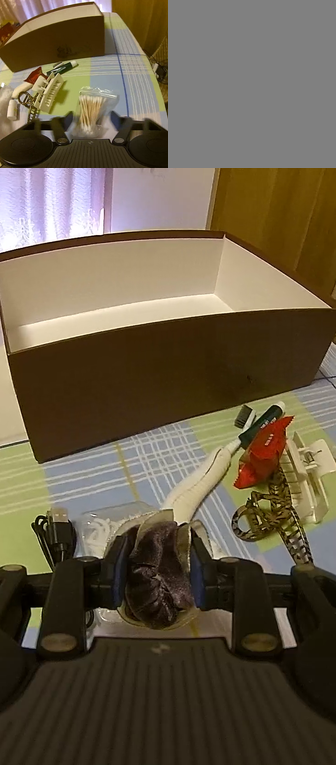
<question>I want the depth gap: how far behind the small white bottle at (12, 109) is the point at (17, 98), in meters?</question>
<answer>0.045</answer>
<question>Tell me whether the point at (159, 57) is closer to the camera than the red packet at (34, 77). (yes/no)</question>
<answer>No.</answer>
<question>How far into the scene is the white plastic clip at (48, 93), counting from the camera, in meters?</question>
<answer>0.177</answer>
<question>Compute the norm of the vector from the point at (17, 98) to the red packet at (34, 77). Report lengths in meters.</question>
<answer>0.110</answer>
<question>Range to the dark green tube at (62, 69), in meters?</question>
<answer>0.241</answer>
